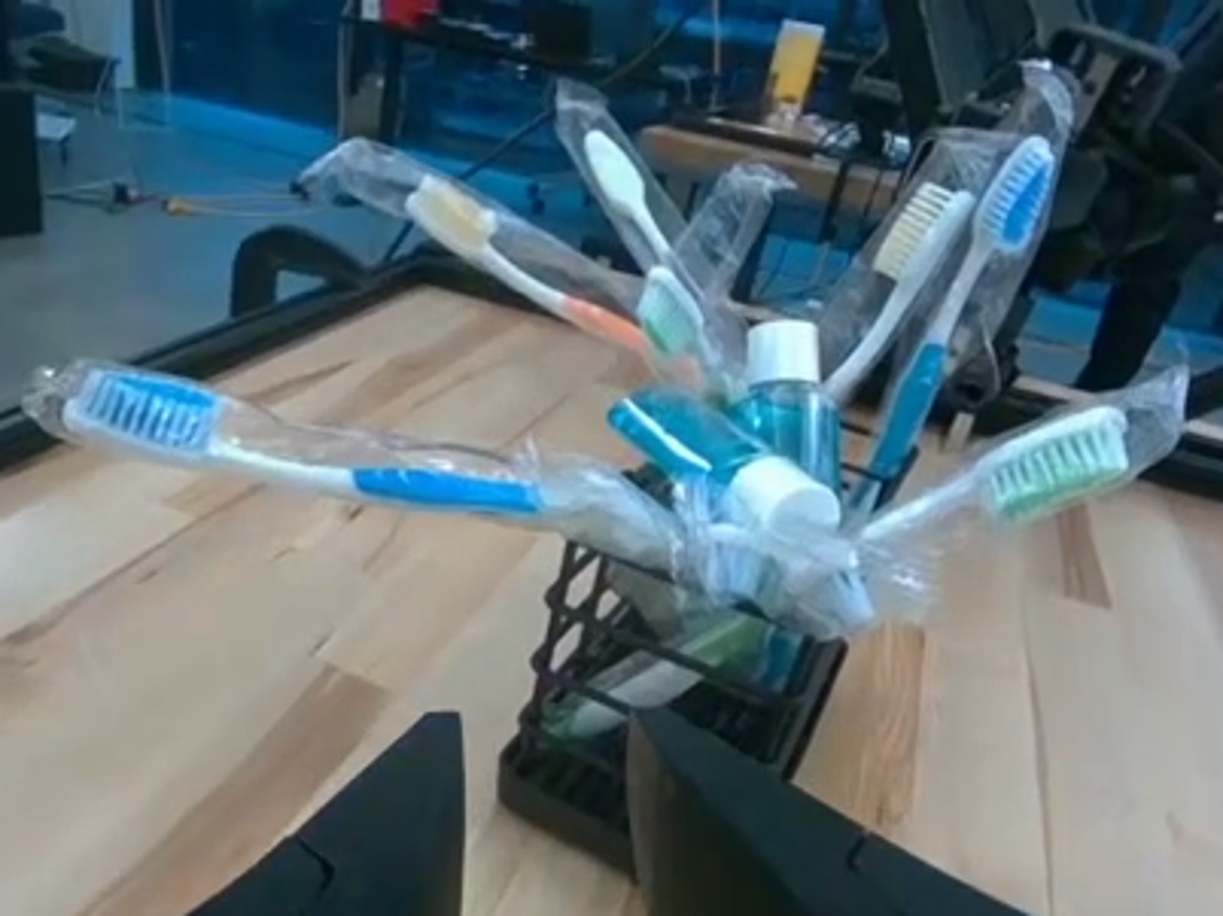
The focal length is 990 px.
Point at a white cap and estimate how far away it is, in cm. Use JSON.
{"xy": [780, 500], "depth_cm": 21.2}
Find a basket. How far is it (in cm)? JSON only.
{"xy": [564, 795], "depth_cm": 29.7}
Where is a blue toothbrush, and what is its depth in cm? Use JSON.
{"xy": [1017, 196], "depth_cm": 29.3}
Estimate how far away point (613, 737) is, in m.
0.301
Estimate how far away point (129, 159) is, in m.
4.660
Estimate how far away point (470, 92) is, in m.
4.548
